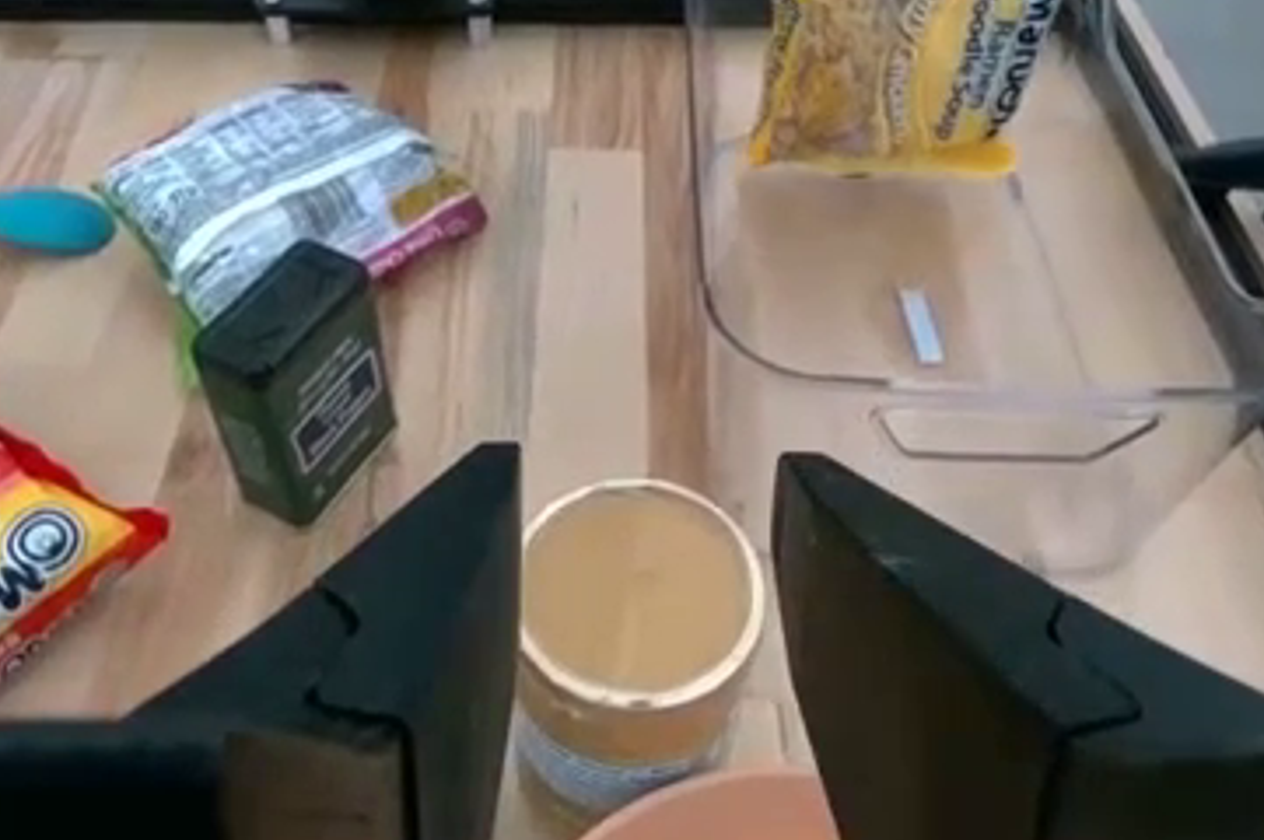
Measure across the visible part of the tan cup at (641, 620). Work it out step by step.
Real span ≈ 7.1 cm
Edges: (634, 794), (648, 479)
Apparent span = √((648 - 634)² + (794 - 479)²) = 315 px
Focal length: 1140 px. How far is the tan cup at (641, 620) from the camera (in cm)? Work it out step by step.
Distance from the camera = focal length × real span / apparent span = 1140 × 7.1 / 315 = 25.7 cm
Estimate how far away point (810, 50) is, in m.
0.47
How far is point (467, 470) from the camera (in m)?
0.10
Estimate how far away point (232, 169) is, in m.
0.46
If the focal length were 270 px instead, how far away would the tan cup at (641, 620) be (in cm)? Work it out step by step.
Distance from the camera = focal length × real span / apparent span = 270 × 7.1 / 315 = 6.1 cm
